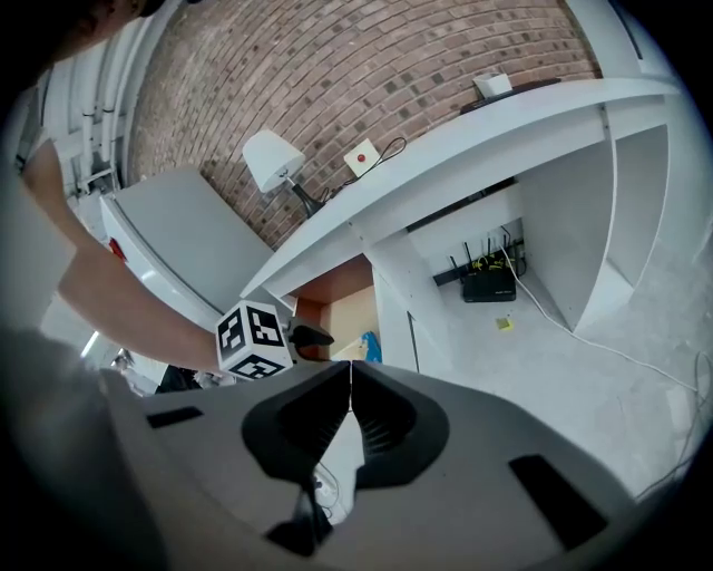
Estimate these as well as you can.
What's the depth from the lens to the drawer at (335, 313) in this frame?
around 20.1 in
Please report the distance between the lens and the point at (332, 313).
around 20.5 in
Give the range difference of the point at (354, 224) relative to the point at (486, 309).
around -15.4 in
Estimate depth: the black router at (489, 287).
around 26.9 in
